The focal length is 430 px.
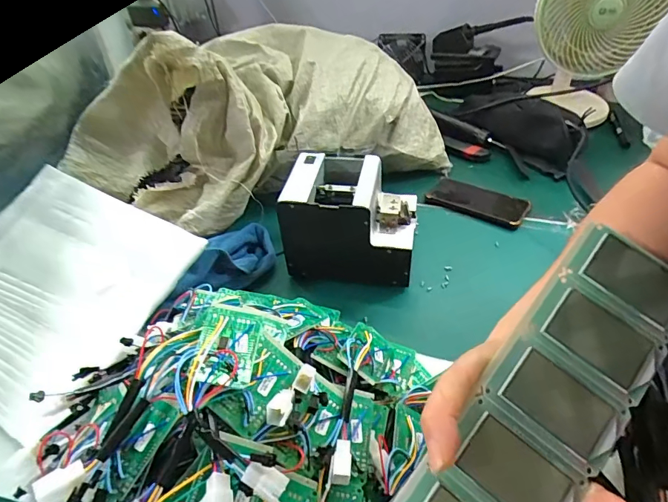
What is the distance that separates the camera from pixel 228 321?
15.20 inches

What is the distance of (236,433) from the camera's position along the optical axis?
34.5 centimetres

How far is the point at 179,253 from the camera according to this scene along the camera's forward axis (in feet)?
1.877

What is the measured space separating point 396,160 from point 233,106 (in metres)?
0.303

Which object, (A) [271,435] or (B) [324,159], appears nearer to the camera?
(A) [271,435]

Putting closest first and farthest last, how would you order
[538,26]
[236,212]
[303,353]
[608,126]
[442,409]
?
[442,409], [303,353], [236,212], [538,26], [608,126]

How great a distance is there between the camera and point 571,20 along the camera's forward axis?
0.809 m

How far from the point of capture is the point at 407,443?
418mm

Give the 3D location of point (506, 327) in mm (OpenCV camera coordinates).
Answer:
(122, 54, 304)

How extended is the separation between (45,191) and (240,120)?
1.078 feet

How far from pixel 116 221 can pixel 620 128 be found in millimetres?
986

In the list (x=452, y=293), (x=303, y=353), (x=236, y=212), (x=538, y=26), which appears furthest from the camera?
(x=538, y=26)

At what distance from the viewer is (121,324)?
0.531 m

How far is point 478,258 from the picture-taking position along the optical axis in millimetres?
666

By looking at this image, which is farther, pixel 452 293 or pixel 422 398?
pixel 452 293

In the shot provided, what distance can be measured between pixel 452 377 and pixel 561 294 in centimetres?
9.3

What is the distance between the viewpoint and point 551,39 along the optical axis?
32.14 inches

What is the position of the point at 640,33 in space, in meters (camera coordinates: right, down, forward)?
(0.553, -0.391, 0.777)

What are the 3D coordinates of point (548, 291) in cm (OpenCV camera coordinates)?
(14.1, 2.6, 28.2)

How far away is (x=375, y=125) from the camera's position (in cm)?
76.8

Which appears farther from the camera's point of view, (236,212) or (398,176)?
(398,176)

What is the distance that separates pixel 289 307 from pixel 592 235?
29.0 cm

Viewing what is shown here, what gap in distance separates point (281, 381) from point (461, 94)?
34.86 inches
